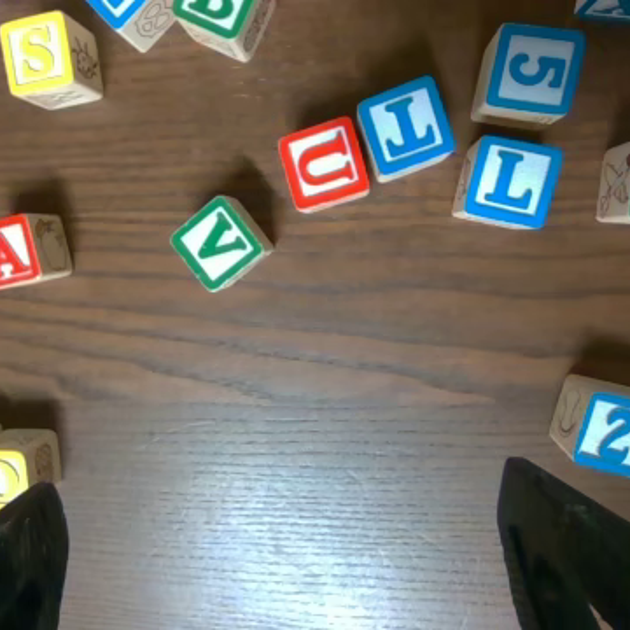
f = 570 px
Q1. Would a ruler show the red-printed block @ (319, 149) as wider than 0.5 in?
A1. yep

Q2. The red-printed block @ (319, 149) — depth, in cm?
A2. 22.2

